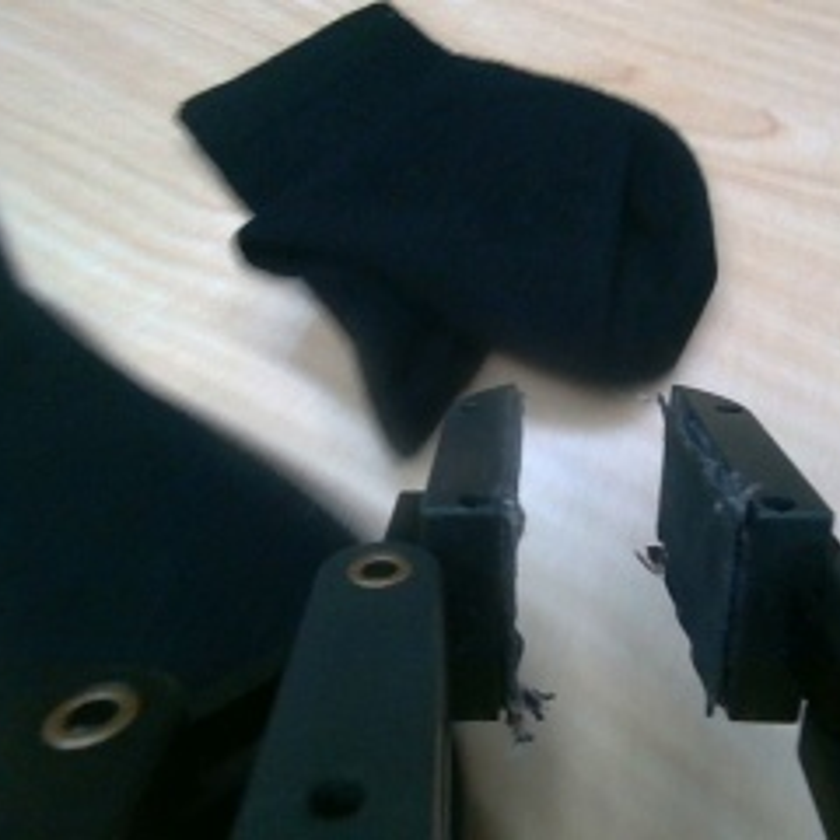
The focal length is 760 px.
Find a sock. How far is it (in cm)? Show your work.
Position in the image: (449, 180)
Edges: (317, 289), (655, 120)
Size in the image = √((655 − 317)² + (289 − 120)²) = 378 px
True size ≈ 9.2 cm
Depth = focal length × true size ÷ size in the image = 760 × 9.2 ÷ 378 = 18.5 cm
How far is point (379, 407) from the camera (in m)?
0.16
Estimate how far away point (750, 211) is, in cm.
18.5
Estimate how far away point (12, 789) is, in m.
0.05
